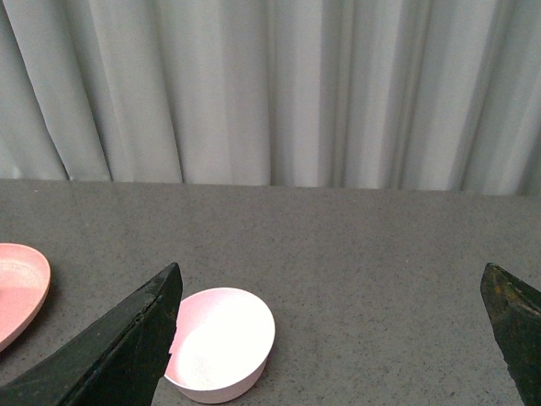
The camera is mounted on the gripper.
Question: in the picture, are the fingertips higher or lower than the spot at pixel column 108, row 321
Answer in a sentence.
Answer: The fingertips are higher in the picture.

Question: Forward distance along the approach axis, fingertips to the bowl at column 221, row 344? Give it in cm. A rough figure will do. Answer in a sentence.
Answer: Along the tool axis, the bowl at column 221, row 344 sits beyond the tool tip by 19 centimetres.

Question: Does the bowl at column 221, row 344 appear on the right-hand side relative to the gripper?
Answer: nope

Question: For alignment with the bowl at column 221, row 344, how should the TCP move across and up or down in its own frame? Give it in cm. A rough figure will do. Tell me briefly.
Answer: Move the gripper 9 centimetres left and 28 centimetres down.

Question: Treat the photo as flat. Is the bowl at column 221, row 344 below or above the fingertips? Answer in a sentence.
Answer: In the photo, the bowl at column 221, row 344 is below the fingertips.

